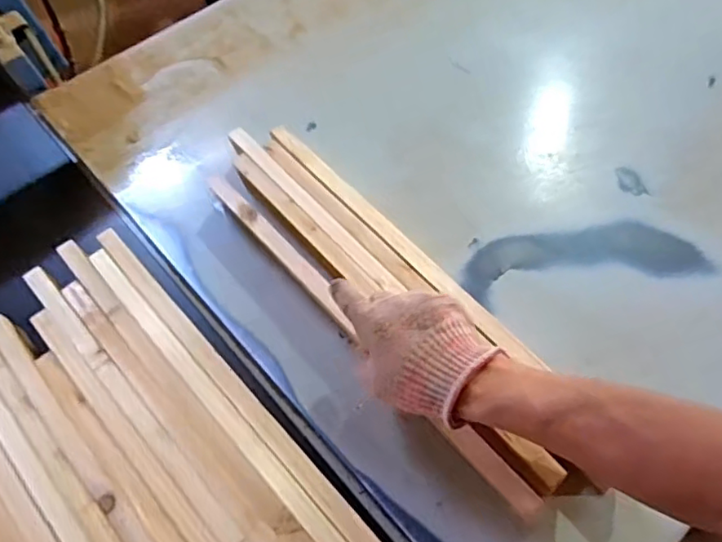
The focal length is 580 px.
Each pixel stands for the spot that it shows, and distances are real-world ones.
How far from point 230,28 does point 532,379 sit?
70.2cm

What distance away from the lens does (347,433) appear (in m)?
0.542

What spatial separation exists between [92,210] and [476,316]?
0.490 m

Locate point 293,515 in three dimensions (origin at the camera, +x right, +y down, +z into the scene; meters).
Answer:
(-0.053, 0.202, 0.488)

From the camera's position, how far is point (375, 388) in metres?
0.480

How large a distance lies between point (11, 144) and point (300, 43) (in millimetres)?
407

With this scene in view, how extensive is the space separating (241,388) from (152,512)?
4.79 inches

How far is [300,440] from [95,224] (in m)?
0.373

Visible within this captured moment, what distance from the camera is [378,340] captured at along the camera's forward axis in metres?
0.461

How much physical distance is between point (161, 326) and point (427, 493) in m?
0.309

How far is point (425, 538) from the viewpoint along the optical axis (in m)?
0.490

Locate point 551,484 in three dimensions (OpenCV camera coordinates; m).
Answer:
(0.157, 0.175, 0.458)

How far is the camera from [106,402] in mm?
570

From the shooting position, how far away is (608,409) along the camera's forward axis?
37.5 centimetres

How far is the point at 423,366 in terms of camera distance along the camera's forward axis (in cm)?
44.7

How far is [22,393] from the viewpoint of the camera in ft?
1.933

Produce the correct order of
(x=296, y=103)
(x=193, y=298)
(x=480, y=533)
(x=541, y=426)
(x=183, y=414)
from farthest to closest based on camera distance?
(x=296, y=103) > (x=193, y=298) > (x=183, y=414) > (x=480, y=533) > (x=541, y=426)

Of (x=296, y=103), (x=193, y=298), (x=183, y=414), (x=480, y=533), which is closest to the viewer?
(x=480, y=533)

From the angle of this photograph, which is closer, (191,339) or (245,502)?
(245,502)

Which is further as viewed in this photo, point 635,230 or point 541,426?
point 635,230

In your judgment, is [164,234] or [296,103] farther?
[296,103]

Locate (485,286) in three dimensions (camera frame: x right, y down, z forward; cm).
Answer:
(13.5, 1.7, 60.7)

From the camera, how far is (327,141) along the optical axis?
750 mm
